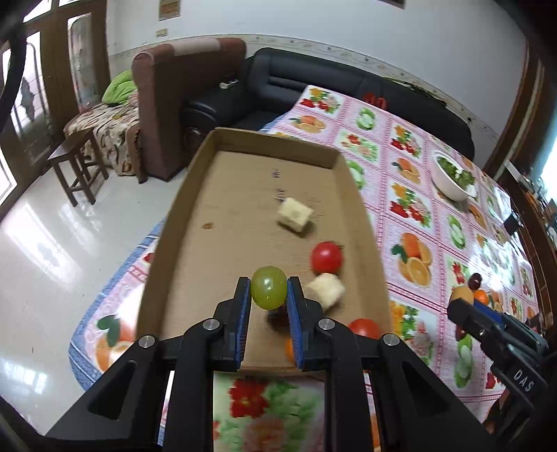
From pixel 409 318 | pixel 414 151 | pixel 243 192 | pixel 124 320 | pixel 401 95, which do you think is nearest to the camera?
pixel 124 320

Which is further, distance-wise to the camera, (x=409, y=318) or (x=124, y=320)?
(x=409, y=318)

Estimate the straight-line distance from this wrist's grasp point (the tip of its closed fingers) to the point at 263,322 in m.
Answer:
0.064

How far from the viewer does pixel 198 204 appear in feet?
0.809

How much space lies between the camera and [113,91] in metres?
1.436

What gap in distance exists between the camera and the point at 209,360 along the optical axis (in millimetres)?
63

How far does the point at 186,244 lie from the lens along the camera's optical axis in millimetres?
212

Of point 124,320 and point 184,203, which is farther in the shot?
point 184,203

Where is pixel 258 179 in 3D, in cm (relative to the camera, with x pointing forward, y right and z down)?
(28.9, -1.3, -6.7)

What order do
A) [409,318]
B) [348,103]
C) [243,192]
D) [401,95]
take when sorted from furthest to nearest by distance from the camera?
[401,95], [348,103], [243,192], [409,318]

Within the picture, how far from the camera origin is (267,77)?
127.4 cm

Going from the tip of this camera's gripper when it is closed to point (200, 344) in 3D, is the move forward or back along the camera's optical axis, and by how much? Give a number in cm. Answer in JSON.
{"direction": "back", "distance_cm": 6.4}

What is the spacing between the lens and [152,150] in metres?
1.194

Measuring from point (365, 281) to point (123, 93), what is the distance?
242.6 centimetres

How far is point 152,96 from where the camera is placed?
0.879 m

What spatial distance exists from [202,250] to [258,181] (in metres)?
0.128

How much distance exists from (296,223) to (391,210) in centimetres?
18.6

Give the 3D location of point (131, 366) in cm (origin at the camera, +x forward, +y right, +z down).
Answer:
(5.2, -4.8, 4.8)

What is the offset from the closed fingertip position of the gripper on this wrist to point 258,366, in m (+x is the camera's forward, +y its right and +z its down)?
(0.019, -0.007, 0.078)

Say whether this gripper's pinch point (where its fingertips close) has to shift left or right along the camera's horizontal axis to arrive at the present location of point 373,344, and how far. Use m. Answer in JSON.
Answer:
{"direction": "right", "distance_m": 0.041}

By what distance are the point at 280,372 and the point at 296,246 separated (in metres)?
0.131

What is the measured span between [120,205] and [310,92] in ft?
4.482

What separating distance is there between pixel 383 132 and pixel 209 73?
125.9 centimetres

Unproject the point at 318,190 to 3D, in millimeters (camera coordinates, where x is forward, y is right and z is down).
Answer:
(296, 71, -54)

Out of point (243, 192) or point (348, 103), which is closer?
point (243, 192)

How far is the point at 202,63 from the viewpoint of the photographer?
1021 millimetres

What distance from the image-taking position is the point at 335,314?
0.613 ft
